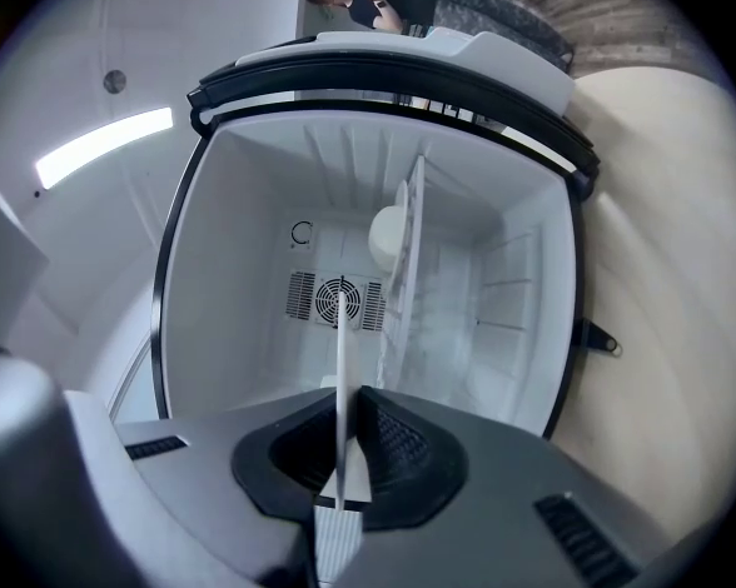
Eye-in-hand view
How far does the camera sit from pixel (x=278, y=190)?
A) 47.3 cm
B) 28.3 cm
B
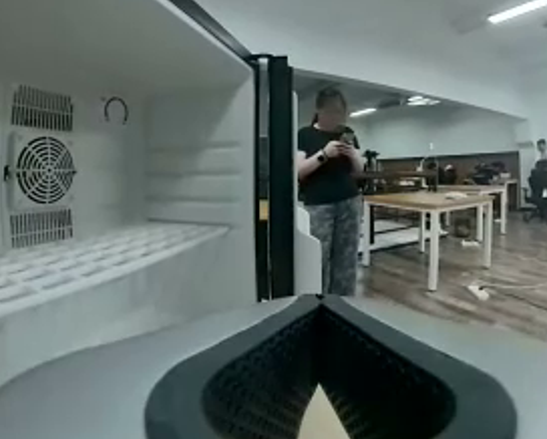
How far does the camera sit from pixel (x=449, y=240)?
A) 386.6 cm
B) 2472.2 cm
C) 1331.9 cm
D) 717.6 cm
A
